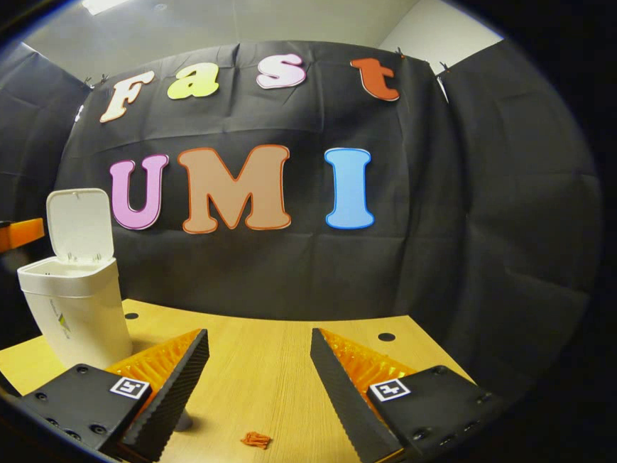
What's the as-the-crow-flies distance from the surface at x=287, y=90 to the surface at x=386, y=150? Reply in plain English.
416 mm
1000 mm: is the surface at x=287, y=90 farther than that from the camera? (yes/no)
no
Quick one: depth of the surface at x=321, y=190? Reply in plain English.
Depth: 704 mm.
